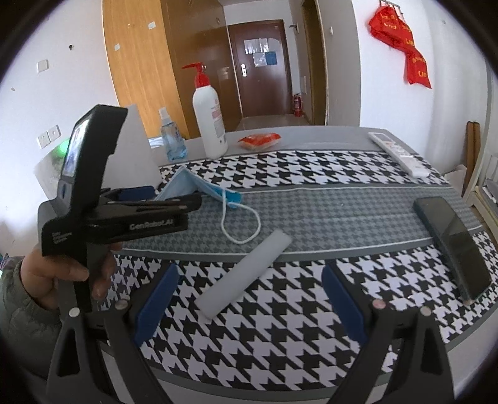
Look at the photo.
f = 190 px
With the white remote at x=396, y=150 as reference, camera depth of the white foam stick at x=255, y=264: closer.
The side of the image the white remote at x=396, y=150 must move toward to reach the white foam stick at x=255, y=264 is the left.
In this shot, the vertical image direction of the white foam stick at x=255, y=264 with respect to the white remote at x=396, y=150 is down.
